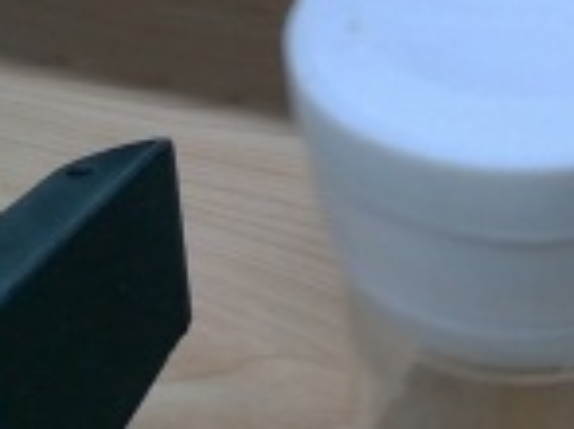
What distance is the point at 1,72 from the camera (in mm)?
368

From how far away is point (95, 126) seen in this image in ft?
1.09

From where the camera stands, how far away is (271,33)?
0.36m

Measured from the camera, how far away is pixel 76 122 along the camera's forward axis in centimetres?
33.6

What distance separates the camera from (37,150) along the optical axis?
0.33 m
